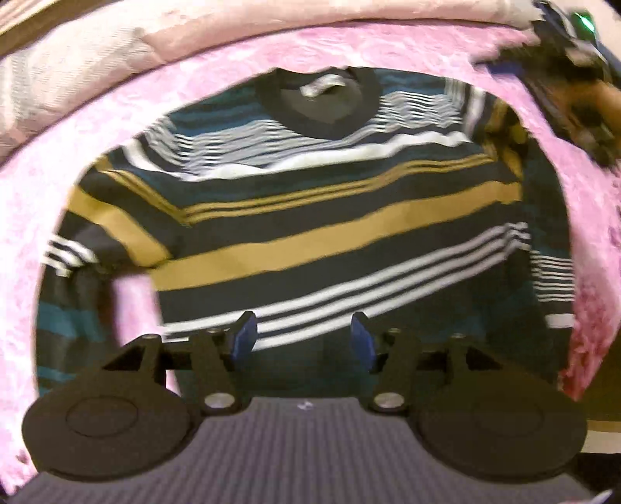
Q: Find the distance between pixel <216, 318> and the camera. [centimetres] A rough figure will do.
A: 23
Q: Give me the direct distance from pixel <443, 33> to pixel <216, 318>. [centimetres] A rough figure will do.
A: 73
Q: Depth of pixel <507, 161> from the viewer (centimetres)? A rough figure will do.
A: 33
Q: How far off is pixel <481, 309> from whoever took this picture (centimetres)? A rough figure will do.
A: 25
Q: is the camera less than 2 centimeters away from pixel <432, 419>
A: No
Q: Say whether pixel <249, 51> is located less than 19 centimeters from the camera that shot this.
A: No
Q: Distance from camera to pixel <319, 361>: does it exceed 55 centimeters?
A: No
